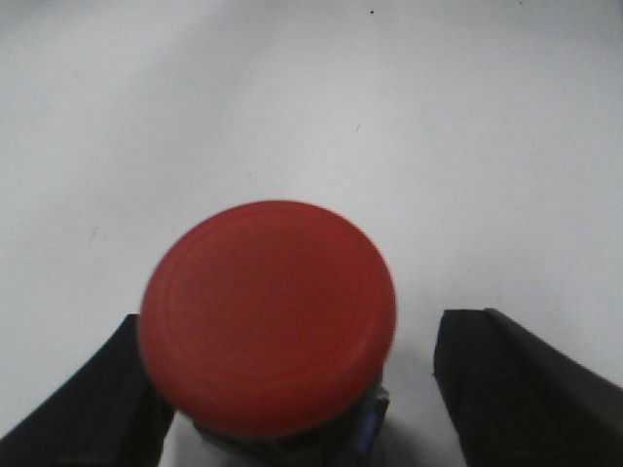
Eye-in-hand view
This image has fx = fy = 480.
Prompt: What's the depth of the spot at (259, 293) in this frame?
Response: 3.2 inches

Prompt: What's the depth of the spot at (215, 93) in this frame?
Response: 9.2 inches

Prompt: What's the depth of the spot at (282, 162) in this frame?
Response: 7.9 inches

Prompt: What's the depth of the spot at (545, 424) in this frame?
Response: 3.5 inches

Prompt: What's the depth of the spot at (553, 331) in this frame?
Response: 6.1 inches

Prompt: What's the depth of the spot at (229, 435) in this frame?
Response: 2.8 inches

